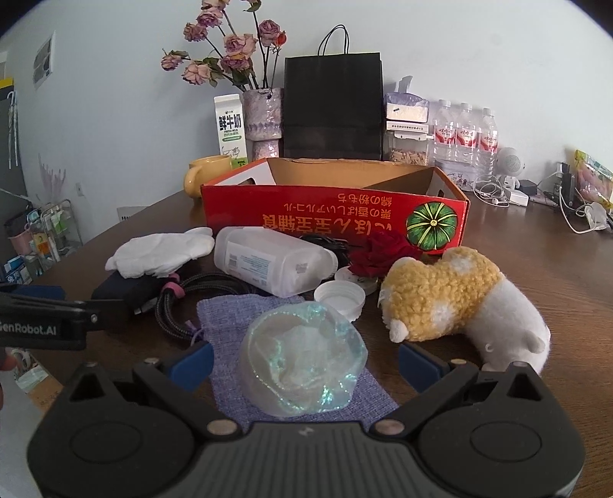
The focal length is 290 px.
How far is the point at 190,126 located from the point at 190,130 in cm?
1.2

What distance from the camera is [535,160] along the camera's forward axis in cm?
57.1

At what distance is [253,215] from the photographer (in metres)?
0.339

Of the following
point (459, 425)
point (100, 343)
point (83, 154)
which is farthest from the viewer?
point (83, 154)

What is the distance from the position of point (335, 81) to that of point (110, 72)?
107.2 cm

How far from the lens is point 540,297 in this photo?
0.231 meters

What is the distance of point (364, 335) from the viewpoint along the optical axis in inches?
8.15

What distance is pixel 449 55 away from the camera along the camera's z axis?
1.684 feet

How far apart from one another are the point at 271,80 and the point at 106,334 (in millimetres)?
783

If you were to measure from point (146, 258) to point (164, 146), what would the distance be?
0.939 meters

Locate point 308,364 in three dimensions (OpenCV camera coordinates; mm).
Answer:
(1, 39, 123)

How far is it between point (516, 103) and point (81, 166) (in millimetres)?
1935

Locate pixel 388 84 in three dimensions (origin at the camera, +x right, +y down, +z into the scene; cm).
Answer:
(21.9, -51.7, 61.7)

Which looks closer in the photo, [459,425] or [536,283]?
[459,425]

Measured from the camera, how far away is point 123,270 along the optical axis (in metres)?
0.223

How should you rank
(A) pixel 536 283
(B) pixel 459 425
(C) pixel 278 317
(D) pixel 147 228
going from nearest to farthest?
(B) pixel 459 425, (C) pixel 278 317, (A) pixel 536 283, (D) pixel 147 228

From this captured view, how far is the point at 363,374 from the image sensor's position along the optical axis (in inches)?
6.74

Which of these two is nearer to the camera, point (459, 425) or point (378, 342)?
point (459, 425)

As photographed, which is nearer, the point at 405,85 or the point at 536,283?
the point at 536,283

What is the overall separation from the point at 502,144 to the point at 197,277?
0.814 m

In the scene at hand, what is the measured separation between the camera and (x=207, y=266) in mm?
301

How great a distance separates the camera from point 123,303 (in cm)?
15.9

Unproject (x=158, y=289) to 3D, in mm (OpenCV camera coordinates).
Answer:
(-135, 12, 235)
